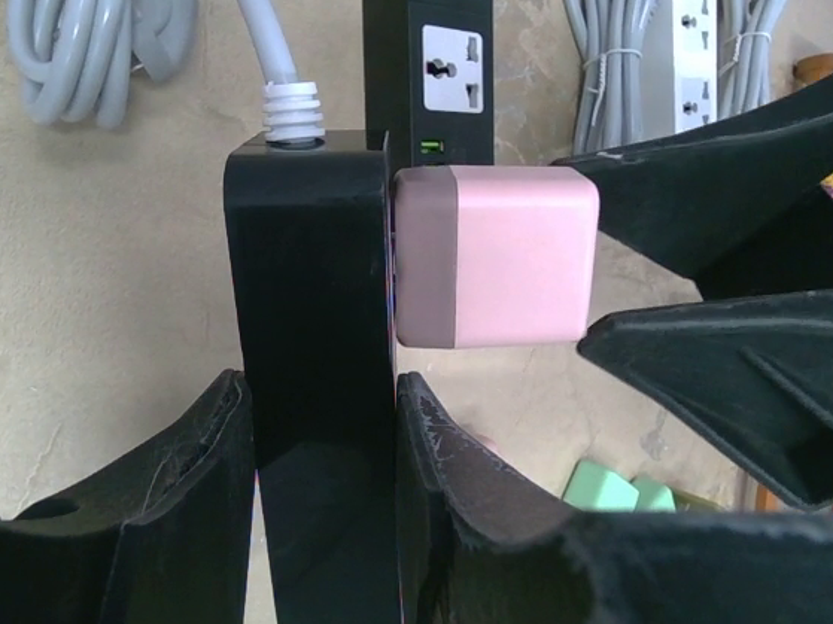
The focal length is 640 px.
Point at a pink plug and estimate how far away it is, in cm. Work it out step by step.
Position in the image: (492, 222)
Edges: (496, 167), (496, 346)
Span in pixels = 346 − 167 = 179 px
Physical span ≈ 4.1 cm
Depth = focal length × physical span ÷ span in pixels = 640 × 4.1 ÷ 179 = 14.7 cm
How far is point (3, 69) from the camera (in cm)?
20.0
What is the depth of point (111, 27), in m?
0.184
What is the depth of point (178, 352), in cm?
24.1
